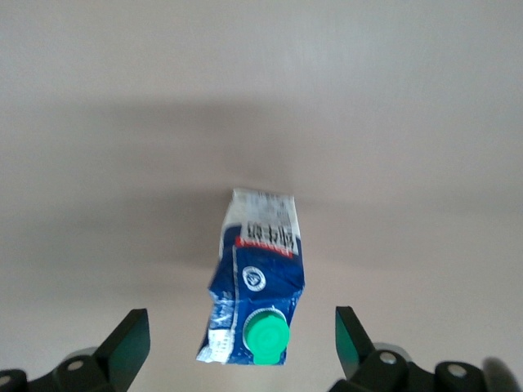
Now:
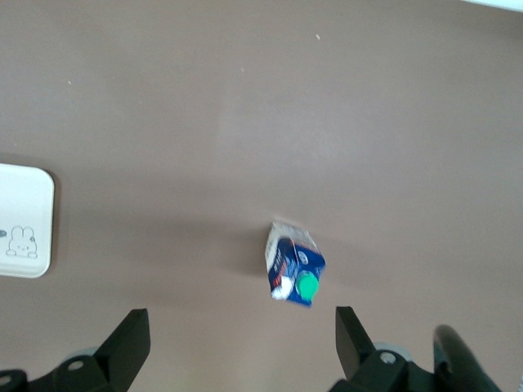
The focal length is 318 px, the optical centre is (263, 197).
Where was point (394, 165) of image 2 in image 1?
[440, 62]
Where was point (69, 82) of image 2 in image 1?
out of view
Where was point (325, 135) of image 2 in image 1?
[305, 18]
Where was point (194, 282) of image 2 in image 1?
[133, 284]
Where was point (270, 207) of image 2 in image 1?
[223, 163]
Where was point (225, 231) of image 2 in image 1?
[161, 209]
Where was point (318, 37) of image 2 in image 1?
out of view
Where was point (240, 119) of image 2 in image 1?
[141, 10]
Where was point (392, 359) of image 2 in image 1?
on the gripper
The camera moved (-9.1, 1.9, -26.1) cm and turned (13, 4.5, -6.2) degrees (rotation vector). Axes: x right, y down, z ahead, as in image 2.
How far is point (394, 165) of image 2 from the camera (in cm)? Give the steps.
Match in image 1: (440, 62)
Lens distortion: small
With the camera's turn undone = (440, 62) rotated by (-13, -4.5, 6.2) degrees = (408, 161)
Disparity in x = 408 − 394 = 14 px
Pixels from centre = 408 − 263 = 145 px
Depth = (focal length × move right − pixels from centre × move ahead) / disparity = (318 × (-9.1) − 145 × (-26.1)) / 14 = (-2893.8 − (-3784.5)) / 14 = 890.7 / 14 = 63.6 cm
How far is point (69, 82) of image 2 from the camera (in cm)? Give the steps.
Match in image 1: out of view, so can't triangulate
Depth ≈ 58.9 cm
